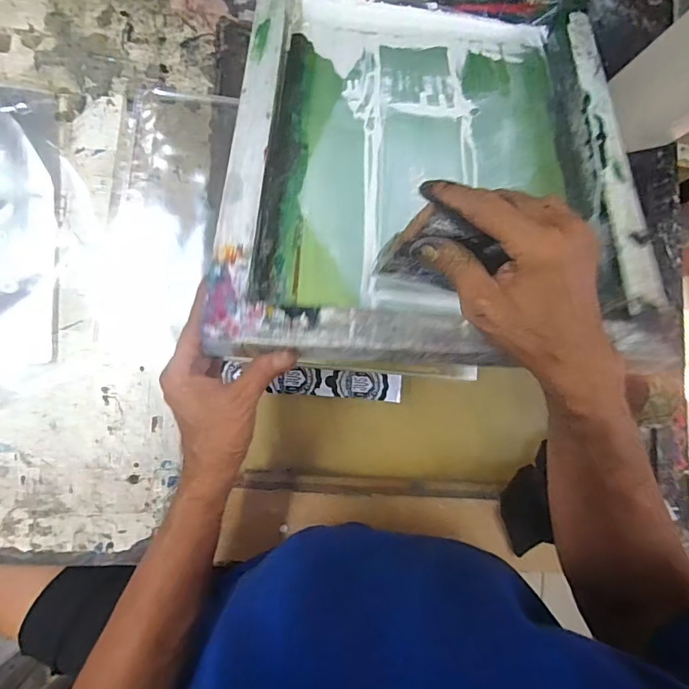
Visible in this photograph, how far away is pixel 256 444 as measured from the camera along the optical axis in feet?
1.786

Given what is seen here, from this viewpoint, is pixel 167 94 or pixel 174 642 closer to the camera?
pixel 174 642

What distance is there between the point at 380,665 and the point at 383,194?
0.366m

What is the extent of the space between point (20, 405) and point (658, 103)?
30.07 inches

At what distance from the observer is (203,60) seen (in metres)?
0.528

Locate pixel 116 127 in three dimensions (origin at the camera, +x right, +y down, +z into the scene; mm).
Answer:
(-258, -245, 510)

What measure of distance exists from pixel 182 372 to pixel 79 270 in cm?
25.0

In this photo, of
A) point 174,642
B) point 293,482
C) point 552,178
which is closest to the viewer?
point 174,642

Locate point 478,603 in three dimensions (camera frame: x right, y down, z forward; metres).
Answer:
(0.075, 0.145, 0.268)

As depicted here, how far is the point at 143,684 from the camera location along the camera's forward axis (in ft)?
0.996

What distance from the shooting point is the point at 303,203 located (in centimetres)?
42.5

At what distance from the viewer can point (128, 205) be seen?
51.0 cm

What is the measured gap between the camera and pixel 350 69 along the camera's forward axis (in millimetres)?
497

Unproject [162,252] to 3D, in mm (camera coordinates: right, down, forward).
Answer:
(-205, -104, 513)

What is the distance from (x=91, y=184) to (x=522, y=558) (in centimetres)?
63.0

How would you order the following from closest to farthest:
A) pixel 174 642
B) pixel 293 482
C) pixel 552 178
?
pixel 174 642 → pixel 552 178 → pixel 293 482

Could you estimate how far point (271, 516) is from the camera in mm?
504

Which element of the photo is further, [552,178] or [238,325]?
[552,178]

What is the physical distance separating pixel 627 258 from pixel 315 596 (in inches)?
14.13

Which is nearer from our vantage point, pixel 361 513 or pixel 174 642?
pixel 174 642

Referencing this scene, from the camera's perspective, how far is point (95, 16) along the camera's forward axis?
20.17 inches

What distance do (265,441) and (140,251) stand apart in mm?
260

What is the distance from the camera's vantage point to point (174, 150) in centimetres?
51.6
